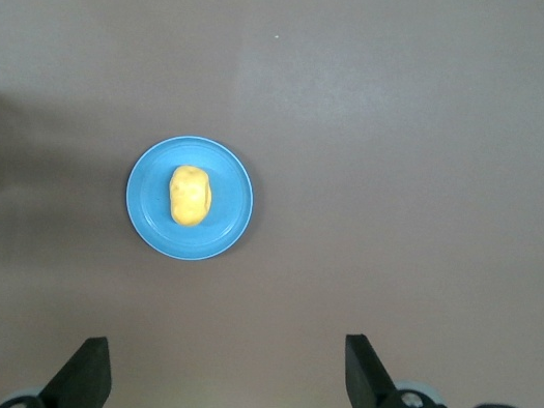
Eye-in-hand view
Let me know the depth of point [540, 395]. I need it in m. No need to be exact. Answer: 0.76 m from the camera.
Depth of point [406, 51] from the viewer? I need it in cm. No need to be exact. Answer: I'd estimate 62 cm.
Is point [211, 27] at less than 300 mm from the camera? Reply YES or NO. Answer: NO.
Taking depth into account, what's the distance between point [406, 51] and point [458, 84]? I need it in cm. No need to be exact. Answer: Roughly 10 cm in a straight line.
